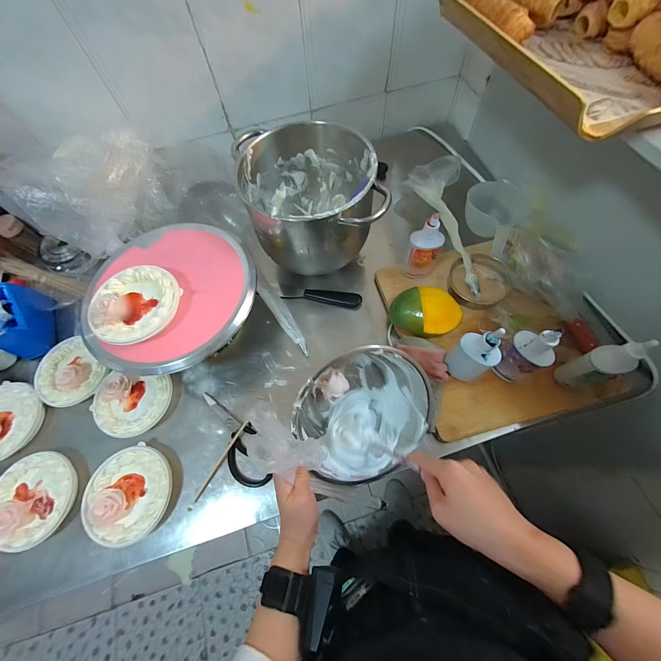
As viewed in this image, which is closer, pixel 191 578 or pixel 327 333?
pixel 327 333

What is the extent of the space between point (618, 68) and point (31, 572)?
1119mm

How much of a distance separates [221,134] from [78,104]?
262mm

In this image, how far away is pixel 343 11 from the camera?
57.5cm

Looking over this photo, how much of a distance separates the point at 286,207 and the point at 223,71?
11.54 inches

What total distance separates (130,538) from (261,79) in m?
0.887

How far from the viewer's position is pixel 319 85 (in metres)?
0.669

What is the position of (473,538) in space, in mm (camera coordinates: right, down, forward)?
(134, 195, 274)

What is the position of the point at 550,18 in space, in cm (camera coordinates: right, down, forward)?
(31.9, -45.4, 42.4)

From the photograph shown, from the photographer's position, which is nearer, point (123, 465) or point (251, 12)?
point (123, 465)

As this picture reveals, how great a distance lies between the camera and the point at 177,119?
644mm

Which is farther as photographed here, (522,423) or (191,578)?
(191,578)

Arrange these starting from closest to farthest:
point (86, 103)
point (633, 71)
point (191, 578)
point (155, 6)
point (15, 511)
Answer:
1. point (633, 71)
2. point (15, 511)
3. point (155, 6)
4. point (86, 103)
5. point (191, 578)

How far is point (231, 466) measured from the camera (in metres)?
0.487

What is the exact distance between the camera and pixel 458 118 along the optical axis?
0.791 m

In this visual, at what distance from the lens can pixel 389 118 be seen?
0.791 meters

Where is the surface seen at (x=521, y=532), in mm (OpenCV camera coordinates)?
(172, 182, 264)

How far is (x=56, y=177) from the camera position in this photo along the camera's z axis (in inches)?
18.27

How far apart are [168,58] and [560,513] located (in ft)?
4.948

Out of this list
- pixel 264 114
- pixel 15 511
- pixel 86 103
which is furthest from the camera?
pixel 264 114

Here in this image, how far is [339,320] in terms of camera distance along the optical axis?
779 mm

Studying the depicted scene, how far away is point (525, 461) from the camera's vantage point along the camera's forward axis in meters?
0.997

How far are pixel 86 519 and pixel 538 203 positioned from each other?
98.2 centimetres
